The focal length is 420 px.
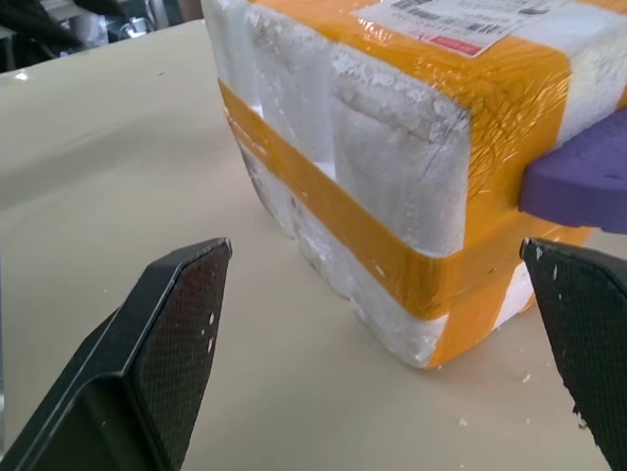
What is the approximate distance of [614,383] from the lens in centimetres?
7.0

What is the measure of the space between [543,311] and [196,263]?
77 mm

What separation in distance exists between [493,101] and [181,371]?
10.2cm

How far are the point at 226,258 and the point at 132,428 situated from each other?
45 mm

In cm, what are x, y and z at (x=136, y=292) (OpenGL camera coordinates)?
(-3.1, -1.0, -7.2)

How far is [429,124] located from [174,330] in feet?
0.287

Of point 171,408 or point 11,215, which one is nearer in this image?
point 171,408

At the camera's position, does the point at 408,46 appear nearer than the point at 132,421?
No

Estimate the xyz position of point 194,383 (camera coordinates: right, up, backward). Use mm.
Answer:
(-22, -28, -78)

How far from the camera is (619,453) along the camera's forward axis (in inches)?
2.69

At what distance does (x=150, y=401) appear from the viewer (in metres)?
0.062

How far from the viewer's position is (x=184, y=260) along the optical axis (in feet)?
0.265

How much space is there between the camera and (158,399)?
0.064 meters

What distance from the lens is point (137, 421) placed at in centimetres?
6.2

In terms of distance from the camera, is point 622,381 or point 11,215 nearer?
point 622,381

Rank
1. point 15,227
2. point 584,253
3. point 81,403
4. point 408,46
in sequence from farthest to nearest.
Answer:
point 15,227
point 408,46
point 584,253
point 81,403

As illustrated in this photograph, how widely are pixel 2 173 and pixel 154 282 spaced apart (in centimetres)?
57.6

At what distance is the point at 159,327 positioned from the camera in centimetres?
6.6

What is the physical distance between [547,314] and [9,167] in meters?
0.622

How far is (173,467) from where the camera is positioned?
6.9 cm

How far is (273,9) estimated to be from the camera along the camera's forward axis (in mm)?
182

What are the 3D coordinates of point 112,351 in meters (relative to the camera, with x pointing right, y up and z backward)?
(-0.029, -0.017, -0.061)

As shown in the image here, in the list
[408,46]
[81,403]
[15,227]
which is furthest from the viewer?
[15,227]
